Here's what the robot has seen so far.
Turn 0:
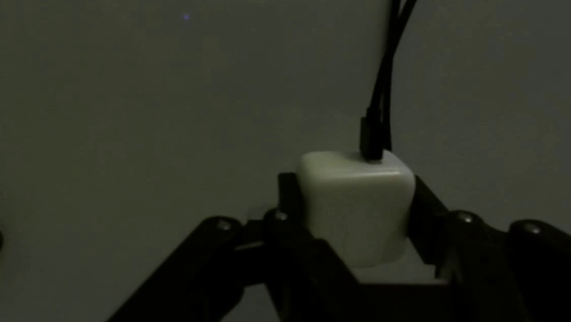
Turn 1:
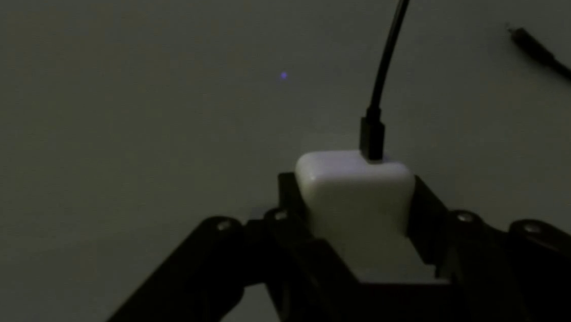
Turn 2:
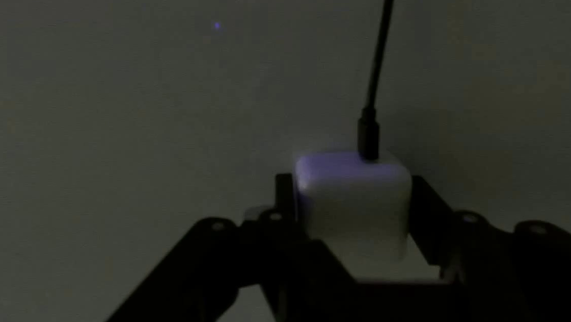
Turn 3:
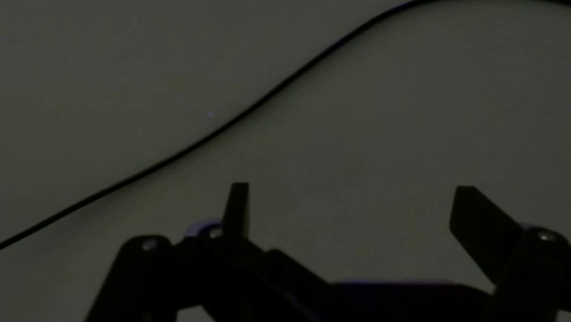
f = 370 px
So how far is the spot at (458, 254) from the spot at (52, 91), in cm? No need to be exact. 26cm
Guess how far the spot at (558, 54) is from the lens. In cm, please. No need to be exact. 23cm
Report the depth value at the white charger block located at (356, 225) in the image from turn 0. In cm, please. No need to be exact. 15cm
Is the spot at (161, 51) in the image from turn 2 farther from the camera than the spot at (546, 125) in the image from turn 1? no
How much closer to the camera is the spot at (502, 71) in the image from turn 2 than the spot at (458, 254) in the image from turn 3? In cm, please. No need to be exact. 8cm
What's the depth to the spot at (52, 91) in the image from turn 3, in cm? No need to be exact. 21cm
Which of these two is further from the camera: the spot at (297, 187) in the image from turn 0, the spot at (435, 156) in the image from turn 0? the spot at (435, 156) in the image from turn 0
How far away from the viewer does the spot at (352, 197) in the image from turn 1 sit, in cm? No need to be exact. 15cm
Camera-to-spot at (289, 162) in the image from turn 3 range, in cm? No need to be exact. 23cm
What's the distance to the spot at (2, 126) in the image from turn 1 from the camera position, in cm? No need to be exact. 20cm
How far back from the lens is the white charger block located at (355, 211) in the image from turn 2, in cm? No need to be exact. 15cm
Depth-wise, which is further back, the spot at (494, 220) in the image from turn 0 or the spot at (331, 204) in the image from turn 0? the spot at (494, 220) in the image from turn 0
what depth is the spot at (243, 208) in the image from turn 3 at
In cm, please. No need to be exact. 13cm
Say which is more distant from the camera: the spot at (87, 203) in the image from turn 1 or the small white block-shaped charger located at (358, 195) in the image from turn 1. the spot at (87, 203) in the image from turn 1
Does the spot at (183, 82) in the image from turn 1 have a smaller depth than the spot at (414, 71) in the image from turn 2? no
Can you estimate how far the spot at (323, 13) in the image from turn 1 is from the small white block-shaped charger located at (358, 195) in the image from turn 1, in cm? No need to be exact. 9cm
